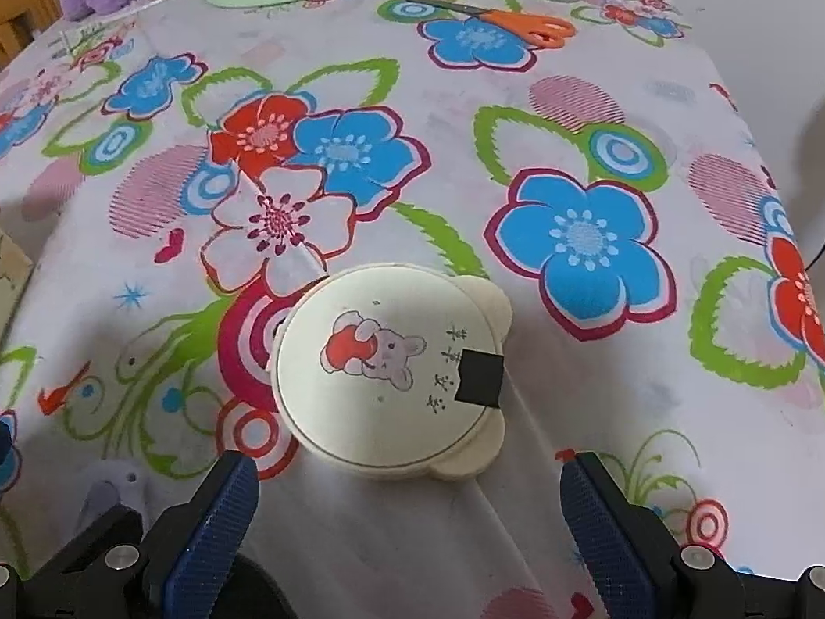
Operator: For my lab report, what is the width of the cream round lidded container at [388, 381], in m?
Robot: 0.07 m
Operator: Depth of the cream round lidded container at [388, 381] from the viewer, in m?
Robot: 0.15 m
